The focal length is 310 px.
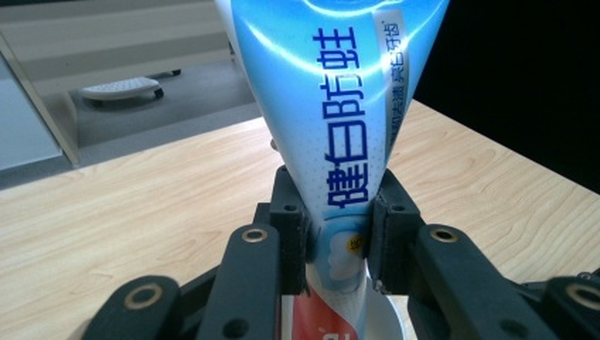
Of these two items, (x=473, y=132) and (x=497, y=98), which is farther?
(x=497, y=98)

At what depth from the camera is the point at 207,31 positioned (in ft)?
4.408

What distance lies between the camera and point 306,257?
0.090 m

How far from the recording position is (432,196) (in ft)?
1.120

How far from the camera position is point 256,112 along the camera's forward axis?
1.691m

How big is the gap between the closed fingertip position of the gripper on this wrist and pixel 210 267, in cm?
20.2

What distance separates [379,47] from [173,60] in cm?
145.4

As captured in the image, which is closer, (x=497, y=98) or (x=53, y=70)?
(x=497, y=98)

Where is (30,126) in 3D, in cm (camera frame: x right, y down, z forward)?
(-105.1, -16.7, 119.0)

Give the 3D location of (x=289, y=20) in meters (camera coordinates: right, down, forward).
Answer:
(-0.002, -0.035, 0.072)

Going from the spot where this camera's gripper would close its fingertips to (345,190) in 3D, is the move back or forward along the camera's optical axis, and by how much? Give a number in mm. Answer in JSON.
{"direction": "back", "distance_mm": 30}

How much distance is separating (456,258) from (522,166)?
0.402m

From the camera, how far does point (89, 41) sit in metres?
1.155

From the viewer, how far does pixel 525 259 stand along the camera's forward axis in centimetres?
27.5

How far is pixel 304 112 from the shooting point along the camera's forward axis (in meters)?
0.076

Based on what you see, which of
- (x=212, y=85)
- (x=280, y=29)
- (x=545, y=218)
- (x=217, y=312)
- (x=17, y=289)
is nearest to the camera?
(x=217, y=312)

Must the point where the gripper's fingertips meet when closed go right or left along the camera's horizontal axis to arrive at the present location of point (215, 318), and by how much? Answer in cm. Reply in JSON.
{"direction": "left", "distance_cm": 2.4}

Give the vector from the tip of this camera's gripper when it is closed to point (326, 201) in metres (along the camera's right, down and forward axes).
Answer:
(-0.003, 0.002, -0.029)

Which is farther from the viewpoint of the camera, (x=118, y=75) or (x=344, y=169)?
(x=118, y=75)

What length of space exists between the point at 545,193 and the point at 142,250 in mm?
433

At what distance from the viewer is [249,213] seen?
32.5 cm

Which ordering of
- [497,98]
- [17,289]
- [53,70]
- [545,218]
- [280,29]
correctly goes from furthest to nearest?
1. [53,70]
2. [497,98]
3. [545,218]
4. [17,289]
5. [280,29]

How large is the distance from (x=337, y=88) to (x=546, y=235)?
1.089ft

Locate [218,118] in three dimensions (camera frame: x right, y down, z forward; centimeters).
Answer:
(-43.0, -27.4, 164.8)

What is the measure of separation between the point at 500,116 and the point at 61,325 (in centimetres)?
96.1

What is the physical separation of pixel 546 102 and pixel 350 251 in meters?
0.864

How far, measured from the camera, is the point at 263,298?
0.174 feet
